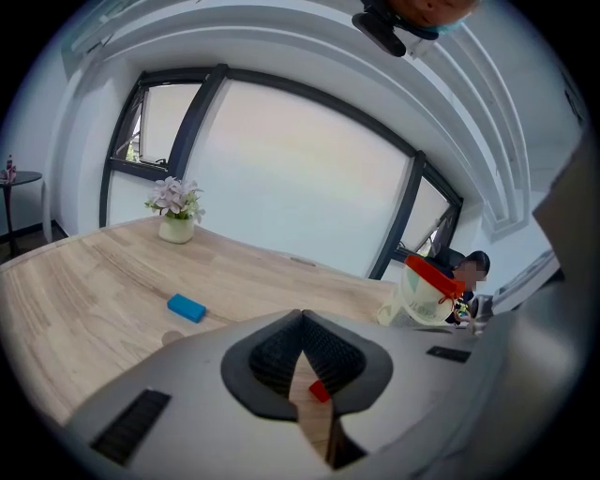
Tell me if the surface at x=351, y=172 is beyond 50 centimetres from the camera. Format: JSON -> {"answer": true}
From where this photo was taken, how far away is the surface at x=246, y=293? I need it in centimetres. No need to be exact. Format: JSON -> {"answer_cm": 29}
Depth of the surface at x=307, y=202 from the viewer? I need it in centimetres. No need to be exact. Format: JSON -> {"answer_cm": 91}
